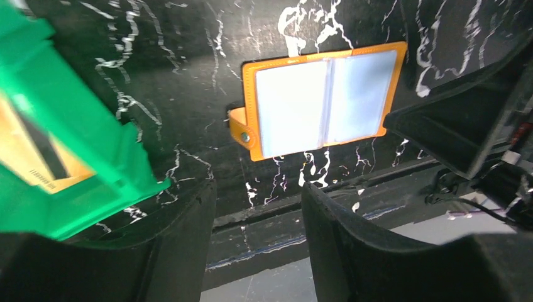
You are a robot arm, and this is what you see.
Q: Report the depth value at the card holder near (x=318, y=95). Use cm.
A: approx. 25.8 cm
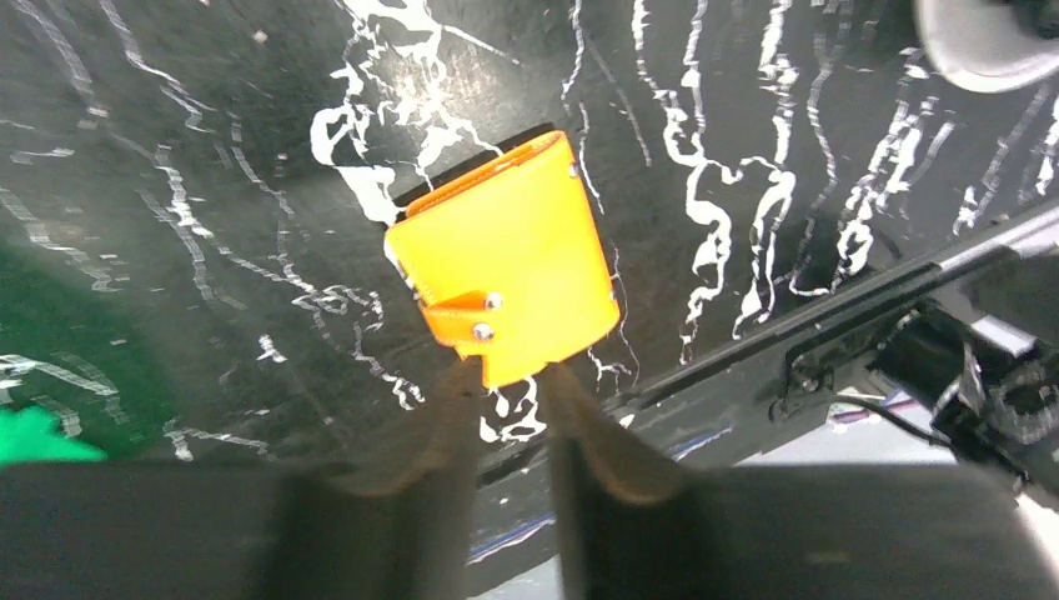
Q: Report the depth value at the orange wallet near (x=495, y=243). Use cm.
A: approx. 22.5 cm
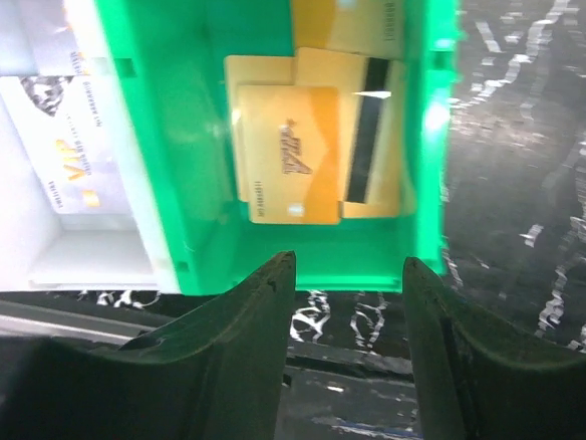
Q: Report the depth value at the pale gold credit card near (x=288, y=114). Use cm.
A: approx. 23.3 cm
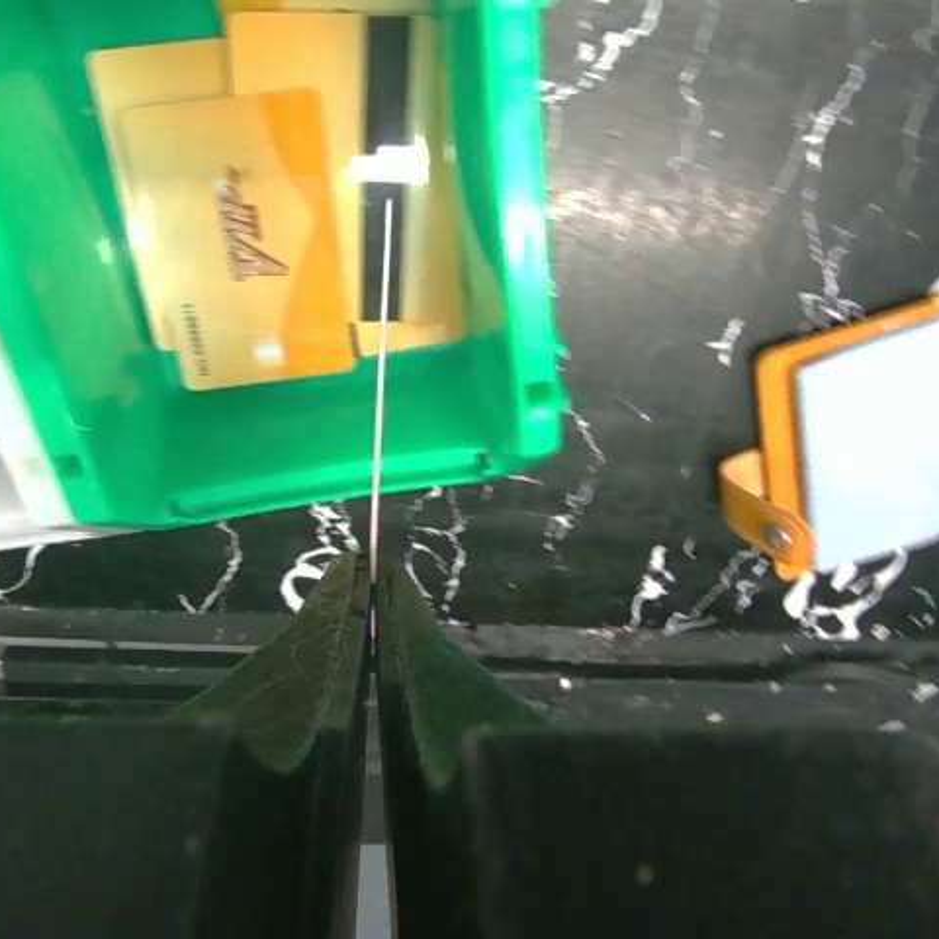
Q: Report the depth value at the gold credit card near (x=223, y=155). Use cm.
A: approx. 23.2 cm
